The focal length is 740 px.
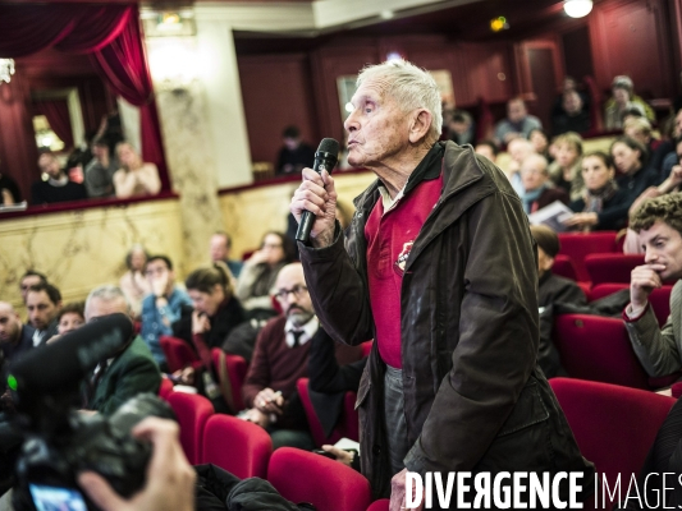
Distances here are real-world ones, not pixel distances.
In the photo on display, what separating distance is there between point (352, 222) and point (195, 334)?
2297 mm

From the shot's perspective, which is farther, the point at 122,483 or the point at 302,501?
the point at 302,501

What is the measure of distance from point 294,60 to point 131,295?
532cm

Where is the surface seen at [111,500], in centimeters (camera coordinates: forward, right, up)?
(81, -25, -27)

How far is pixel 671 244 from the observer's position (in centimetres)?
213

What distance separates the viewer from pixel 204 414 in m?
2.42

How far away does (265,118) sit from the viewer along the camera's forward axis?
32.0ft

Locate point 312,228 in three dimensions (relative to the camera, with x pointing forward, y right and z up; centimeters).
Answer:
(160, -6, 6)

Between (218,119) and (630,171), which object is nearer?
(630,171)

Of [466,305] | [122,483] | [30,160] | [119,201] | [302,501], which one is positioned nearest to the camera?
[122,483]

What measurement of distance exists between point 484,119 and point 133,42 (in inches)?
191

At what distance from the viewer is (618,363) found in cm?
244

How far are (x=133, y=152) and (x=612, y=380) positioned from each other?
5523 mm

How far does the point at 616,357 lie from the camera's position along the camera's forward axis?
2.44 m

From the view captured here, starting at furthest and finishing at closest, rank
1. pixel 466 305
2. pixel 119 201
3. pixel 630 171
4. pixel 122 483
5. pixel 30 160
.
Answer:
pixel 30 160, pixel 119 201, pixel 630 171, pixel 466 305, pixel 122 483

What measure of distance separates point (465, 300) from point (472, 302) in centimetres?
2

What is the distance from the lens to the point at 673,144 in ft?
15.0

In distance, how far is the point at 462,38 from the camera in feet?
36.4

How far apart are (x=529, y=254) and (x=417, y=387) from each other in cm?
35

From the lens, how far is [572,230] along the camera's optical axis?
15.6 ft

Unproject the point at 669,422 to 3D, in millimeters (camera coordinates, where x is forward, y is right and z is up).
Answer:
(1574, 703, -357)

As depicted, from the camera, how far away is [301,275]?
308cm

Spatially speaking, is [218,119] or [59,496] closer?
[59,496]
